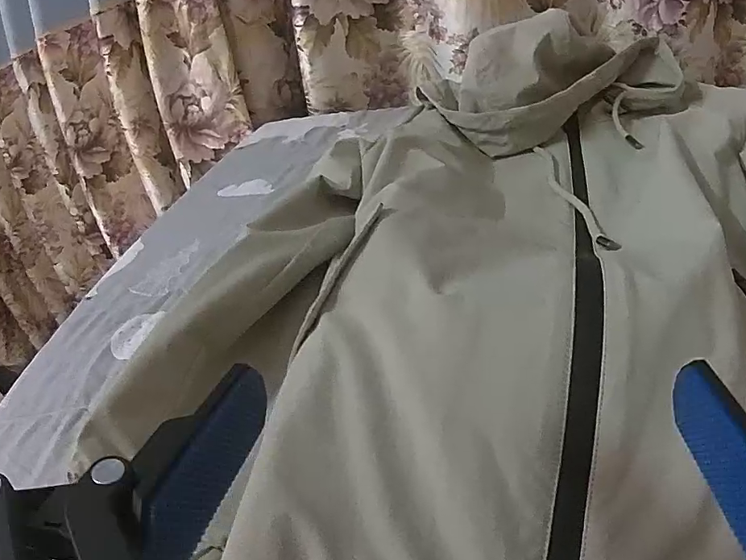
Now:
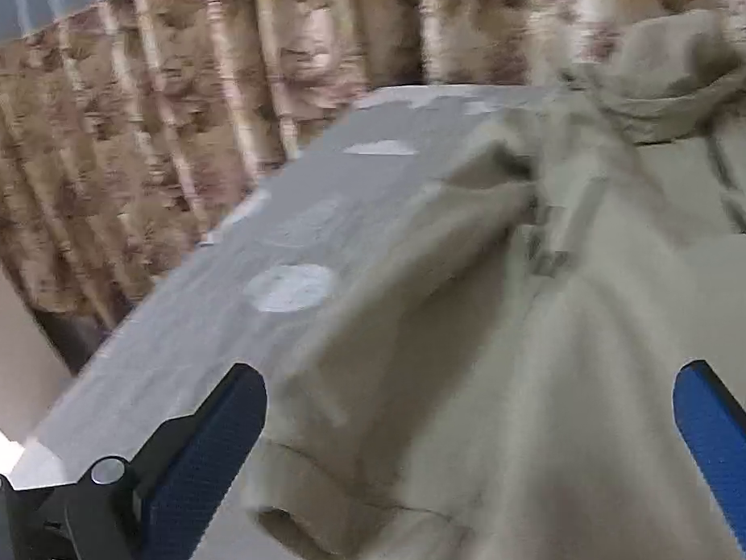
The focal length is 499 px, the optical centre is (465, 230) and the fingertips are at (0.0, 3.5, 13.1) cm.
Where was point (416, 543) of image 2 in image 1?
out of view
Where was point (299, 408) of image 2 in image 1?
[94, 447]
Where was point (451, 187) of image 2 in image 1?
[257, 231]
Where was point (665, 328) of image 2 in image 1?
[405, 370]
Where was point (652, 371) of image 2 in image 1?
[388, 416]
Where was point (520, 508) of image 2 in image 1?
[245, 548]
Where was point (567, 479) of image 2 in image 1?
[287, 523]
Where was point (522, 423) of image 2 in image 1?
[257, 465]
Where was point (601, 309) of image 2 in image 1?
[345, 352]
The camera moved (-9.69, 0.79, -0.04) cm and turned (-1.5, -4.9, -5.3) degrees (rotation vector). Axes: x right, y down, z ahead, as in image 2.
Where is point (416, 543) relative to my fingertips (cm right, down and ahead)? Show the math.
In image 1: out of view, so can't triangulate
Depth ≈ 16.7 cm
Right of the camera ≈ -1.9 cm
Down from the camera ≈ 12.3 cm
Offset = (right, down, depth) - fingertips = (-1.9, 12.3, 16.7) - (0.0, 3.5, 13.1) = (-1.9, 8.8, 3.6) cm
Between the fingers? no
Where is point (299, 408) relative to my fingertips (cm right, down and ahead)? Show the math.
In image 1: (94, 447)
Lens distortion: too large to triangulate
Depth ≈ 18.2 cm
Right of the camera ≈ -6.6 cm
Down from the camera ≈ 7.1 cm
Offset = (right, down, depth) - fingertips = (-6.6, 7.1, 18.2) - (0.0, 3.5, 13.1) = (-6.6, 3.6, 5.1) cm
Between the fingers? no
